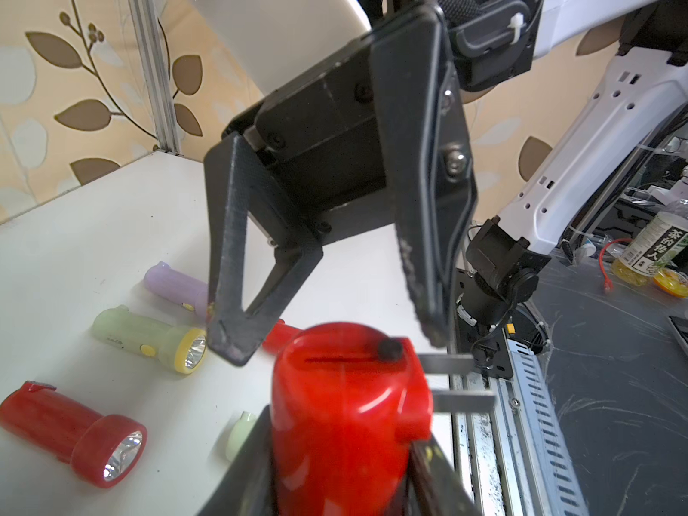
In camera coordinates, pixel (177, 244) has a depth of 47.4 centimeters.
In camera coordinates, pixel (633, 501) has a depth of 30.0 centimeters.
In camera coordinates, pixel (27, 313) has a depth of 34.4 centimeters.
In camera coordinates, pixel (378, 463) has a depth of 6.7 centimeters.
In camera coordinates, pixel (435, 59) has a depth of 8.3 centimeters.
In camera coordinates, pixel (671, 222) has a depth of 53.6 centimeters.
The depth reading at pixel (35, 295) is 36.4 centimeters.
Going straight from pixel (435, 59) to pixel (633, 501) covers 45.4 centimeters.
